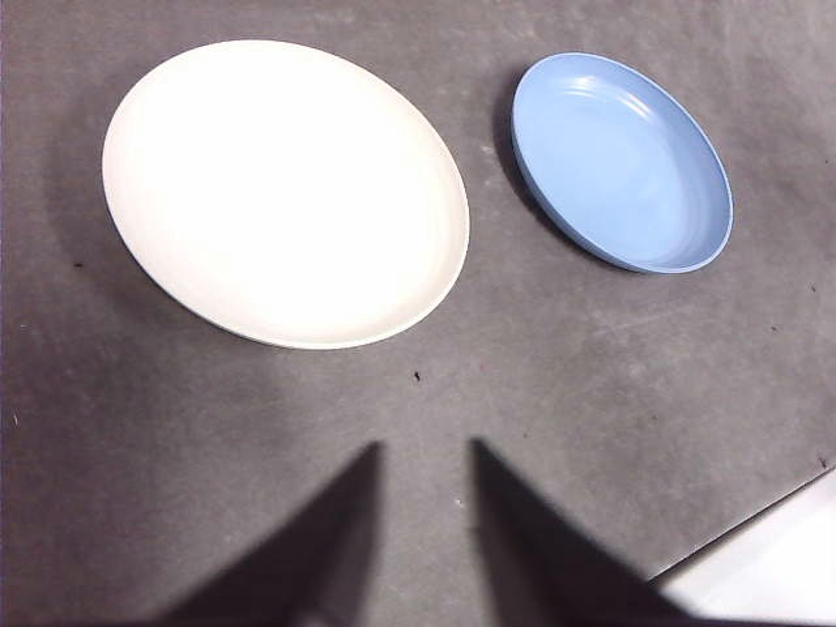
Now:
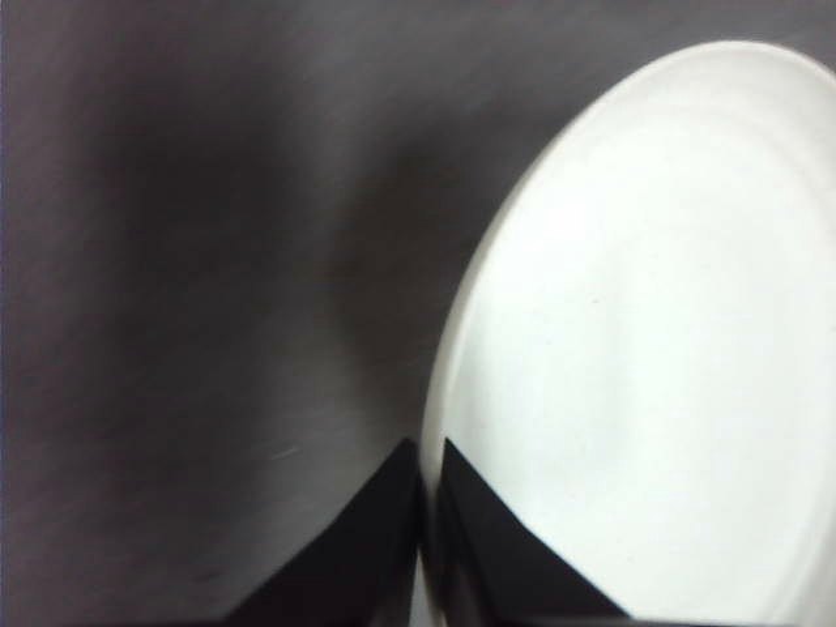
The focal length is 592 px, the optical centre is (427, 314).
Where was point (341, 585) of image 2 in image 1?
on the gripper
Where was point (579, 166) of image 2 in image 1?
out of view
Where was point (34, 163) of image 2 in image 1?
out of view
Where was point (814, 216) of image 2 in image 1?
out of view
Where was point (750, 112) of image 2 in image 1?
out of view
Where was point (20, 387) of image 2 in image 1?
out of view
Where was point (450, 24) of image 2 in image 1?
out of view
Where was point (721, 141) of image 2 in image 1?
out of view
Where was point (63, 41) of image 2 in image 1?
out of view
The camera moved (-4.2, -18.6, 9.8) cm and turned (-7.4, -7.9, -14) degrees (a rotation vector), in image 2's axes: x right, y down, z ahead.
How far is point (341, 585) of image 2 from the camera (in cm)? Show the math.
Match in image 1: it moves with the camera, so can't triangulate
Estimated depth ~ 7.3 cm
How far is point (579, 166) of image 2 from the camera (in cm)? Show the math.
Match in image 1: out of view, so can't triangulate
Estimated depth ~ 13.7 cm
